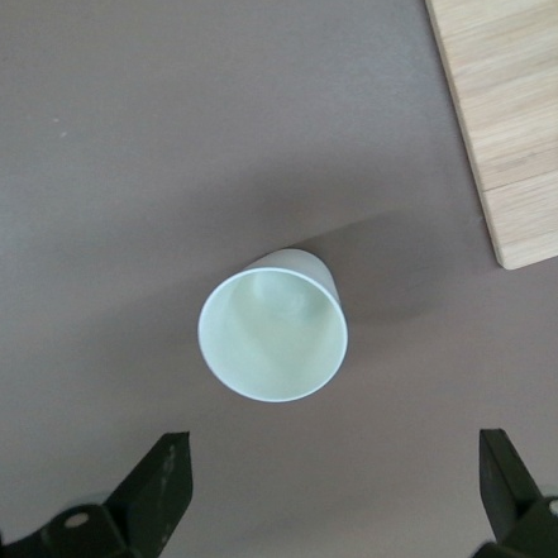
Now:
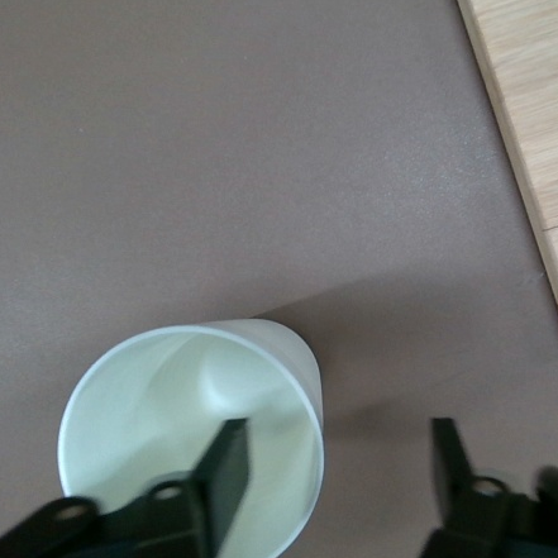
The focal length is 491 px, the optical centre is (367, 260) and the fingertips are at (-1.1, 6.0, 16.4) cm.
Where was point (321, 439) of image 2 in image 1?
[345, 324]
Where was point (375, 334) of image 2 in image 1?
[369, 256]
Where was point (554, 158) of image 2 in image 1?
[492, 142]
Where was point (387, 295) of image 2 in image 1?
[377, 231]
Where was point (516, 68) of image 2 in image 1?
[469, 79]
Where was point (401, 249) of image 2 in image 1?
[387, 200]
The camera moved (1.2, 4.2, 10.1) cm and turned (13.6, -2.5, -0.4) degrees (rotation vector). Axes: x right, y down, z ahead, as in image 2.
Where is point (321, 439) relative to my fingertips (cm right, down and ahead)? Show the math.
Same point in image 1: (345, 324)
Lens distortion: small
Without the rotation = (345, 324) rotated by (-13.6, 2.5, 0.4) degrees = (365, 449)
Parallax in x = 365 - 321 = 44 px
Pixels from centre = 365 - 367 = -2 px
Depth = (focal length × move right - pixels from centre × move ahead) / parallax = (491 × 1.2 - (-2) × 10.1) / 44 = (589.2 - (-20.2)) / 44 = 609.4 / 44 = 13.8 cm
Right of the camera = (x - centre x) × depth / focal length = (321 - 367) × 13.8 / 491 = -1.3 cm
Down from the camera = (y - centre y) × depth / focal length = (439 - 260) × 13.8 / 491 = 5.0 cm
From the fingertips = (right, down, depth) - fingertips = (-1.3, 5.0, 13.8) - (-1.1, 6.0, 16.4) = (-0.2, -1.0, -2.6) cm
If I closed now, would that point be between the fingertips? maybe
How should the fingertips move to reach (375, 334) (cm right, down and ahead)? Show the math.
Same point in image 1: (369, 256)
Lens distortion: small
Without the rotation = (369, 256) rotated by (-13.6, 2.5, 0.4) degrees = (390, 375)
Parallax in y = 375 - 334 = 41 px
Pixels from centre = 375 - 260 = 115 px
Depth = (focal length × move down - pixels from centre × move ahead) / parallax = (491 × 4.2 - 115 × 10.1) / 41 = (2062.2 - 1161.5) / 41 = 900.7 / 41 = 22.0 cm
Right of the camera = (x - centre x) × depth / focal length = (375 - 367) × 22.0 / 491 = 0.4 cm
Down from the camera = (y - centre y) × depth / focal length = (334 - 260) × 22.0 / 491 = 3.3 cm
From the fingertips = (right, down, depth) - fingertips = (0.4, 3.3, 22.0) - (-1.1, 6.0, 16.4) = (1.5, -2.7, 5.6) cm
If I closed now, would that point be between the fingertips? no
